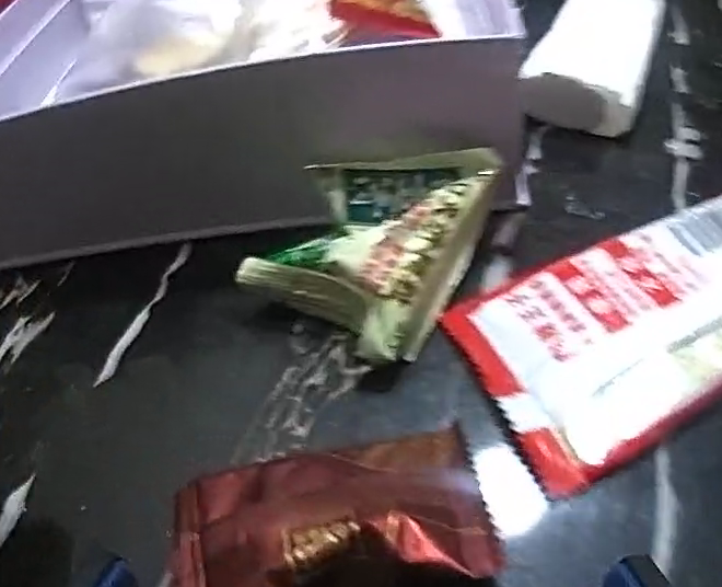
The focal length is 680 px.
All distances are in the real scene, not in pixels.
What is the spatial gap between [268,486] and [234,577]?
0.070ft

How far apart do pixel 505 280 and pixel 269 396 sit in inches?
2.85

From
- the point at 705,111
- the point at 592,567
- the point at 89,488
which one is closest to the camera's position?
the point at 592,567

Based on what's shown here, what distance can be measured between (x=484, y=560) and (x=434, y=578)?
0.047 feet

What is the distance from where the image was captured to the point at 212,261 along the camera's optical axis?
20.9 centimetres

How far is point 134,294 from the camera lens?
203 mm

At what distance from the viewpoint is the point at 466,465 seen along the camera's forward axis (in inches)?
5.58

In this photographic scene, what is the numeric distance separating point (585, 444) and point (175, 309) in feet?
0.399

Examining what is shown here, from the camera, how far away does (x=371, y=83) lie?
17.8 cm

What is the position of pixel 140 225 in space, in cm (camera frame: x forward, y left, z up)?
(21.2, 7.2, 2.3)

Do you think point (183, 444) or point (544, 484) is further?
point (183, 444)

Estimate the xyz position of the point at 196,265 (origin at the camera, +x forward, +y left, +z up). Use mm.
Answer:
(208, 52, 9)

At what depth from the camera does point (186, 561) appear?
0.133 meters

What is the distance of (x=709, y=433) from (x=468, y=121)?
0.346ft

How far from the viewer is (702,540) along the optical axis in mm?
126

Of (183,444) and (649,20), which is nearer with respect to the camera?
(183,444)

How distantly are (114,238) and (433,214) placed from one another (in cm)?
10.9

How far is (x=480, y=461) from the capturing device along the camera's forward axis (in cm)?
14.8

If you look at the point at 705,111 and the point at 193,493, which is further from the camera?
the point at 705,111

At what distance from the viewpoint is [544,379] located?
153 mm

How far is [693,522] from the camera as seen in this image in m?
0.129

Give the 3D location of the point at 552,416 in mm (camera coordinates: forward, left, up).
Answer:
(147, -44, -27)

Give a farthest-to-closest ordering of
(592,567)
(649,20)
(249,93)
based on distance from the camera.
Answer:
(649,20) → (249,93) → (592,567)
